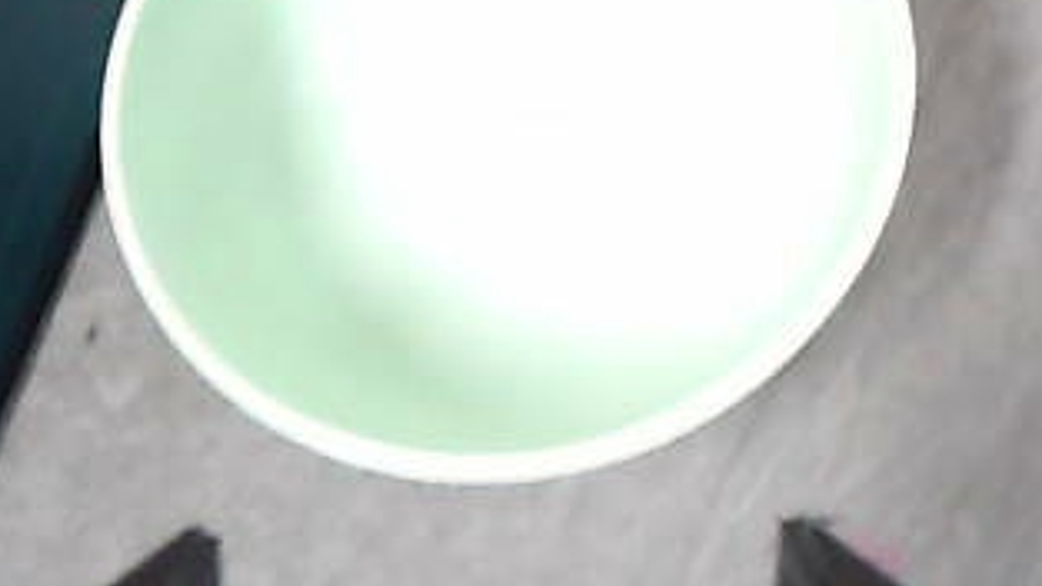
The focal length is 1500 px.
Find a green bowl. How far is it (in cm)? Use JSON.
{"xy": [511, 101], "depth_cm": 31.2}
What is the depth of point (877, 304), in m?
0.284
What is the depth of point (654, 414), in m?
0.231
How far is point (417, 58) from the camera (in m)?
0.319
